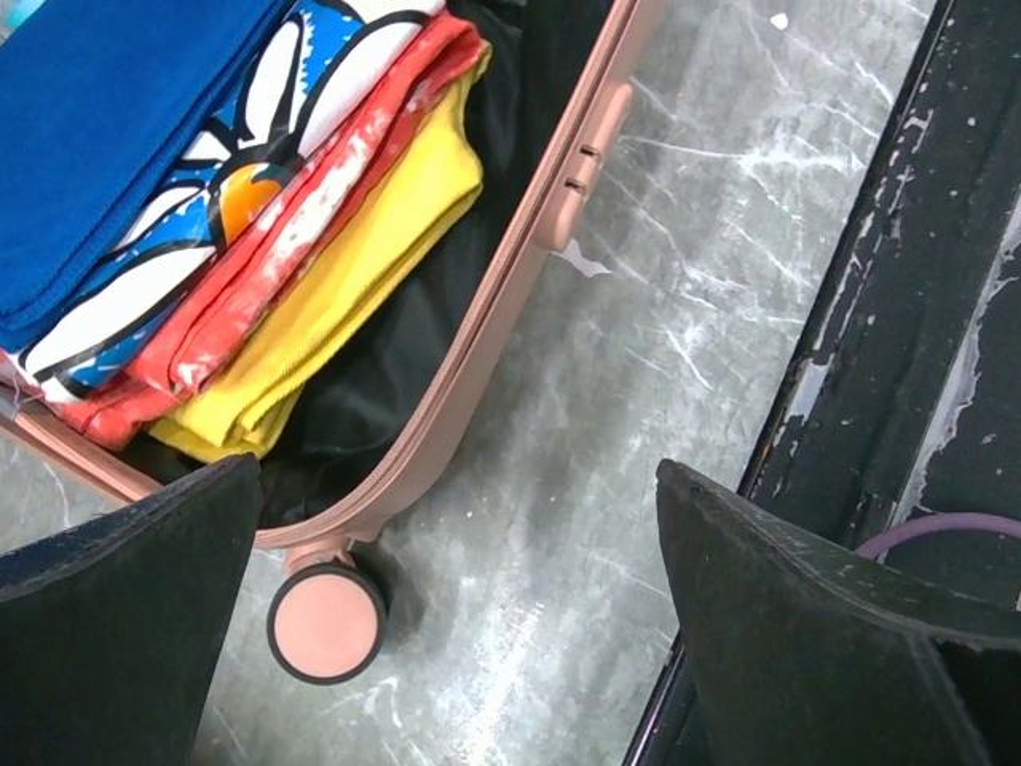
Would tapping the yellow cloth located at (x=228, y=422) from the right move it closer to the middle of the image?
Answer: No.
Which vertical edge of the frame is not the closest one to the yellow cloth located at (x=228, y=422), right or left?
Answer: Right.
